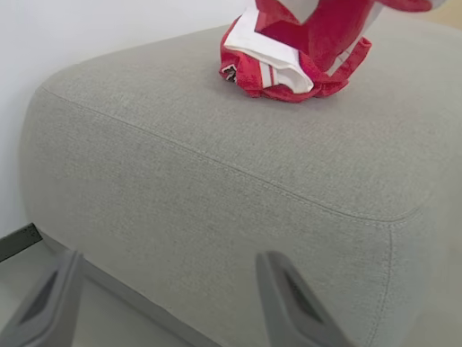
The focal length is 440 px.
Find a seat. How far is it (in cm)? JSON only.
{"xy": [250, 160], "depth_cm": 43.7}
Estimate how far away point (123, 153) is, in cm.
50.4
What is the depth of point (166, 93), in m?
0.523
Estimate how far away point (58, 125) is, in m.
0.562
